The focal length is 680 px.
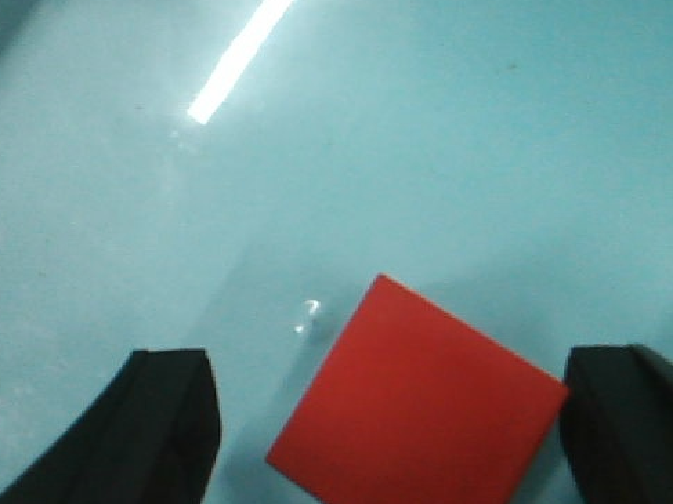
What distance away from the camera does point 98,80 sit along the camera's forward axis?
0.565ft

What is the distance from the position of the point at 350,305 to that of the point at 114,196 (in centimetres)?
6.3

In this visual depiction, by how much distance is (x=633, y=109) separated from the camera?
146 millimetres

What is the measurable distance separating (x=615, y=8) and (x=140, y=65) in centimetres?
11.5

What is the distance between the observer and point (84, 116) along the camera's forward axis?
171mm

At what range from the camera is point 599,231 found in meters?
0.143

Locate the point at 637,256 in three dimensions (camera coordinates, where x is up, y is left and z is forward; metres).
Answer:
(-0.001, -0.063, 0.141)

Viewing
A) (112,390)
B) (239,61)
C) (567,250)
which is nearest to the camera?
(112,390)

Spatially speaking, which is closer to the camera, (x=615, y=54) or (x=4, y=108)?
(x=615, y=54)

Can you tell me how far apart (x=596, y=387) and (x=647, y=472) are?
18mm

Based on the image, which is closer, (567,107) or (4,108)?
(567,107)

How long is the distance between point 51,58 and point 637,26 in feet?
0.467

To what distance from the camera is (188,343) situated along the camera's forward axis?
15.6cm

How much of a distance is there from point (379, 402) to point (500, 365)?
0.020 metres

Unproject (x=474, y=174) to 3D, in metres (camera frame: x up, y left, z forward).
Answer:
(0.017, -0.031, 0.151)

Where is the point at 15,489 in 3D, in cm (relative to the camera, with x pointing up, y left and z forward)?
(-2.8, 3.7, 8.5)

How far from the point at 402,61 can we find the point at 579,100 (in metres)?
0.042

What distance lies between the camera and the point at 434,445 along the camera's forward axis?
10.8 centimetres

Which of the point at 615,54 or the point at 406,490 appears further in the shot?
the point at 615,54

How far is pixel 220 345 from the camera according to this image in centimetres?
15.5

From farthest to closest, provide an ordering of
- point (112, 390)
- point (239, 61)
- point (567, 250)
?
point (239, 61) → point (567, 250) → point (112, 390)

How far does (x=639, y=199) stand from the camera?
14.3cm

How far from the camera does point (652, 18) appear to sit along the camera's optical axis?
0.488ft
